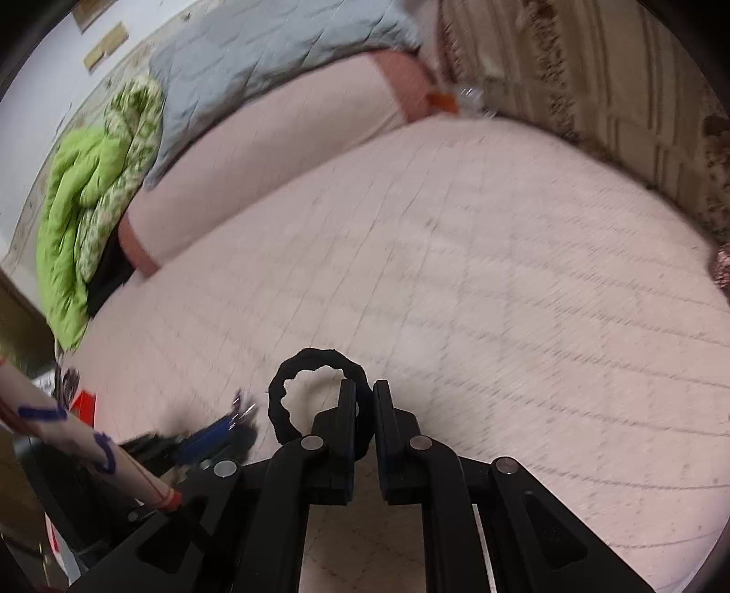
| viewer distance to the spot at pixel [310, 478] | 7.1 centimeters |
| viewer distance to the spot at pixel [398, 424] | 9.4 centimeters |
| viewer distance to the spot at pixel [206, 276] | 36.8 centimeters |
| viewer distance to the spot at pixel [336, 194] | 35.2 centimeters |
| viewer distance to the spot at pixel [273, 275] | 29.3 centimeters |
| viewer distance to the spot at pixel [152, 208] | 45.6 centimeters |
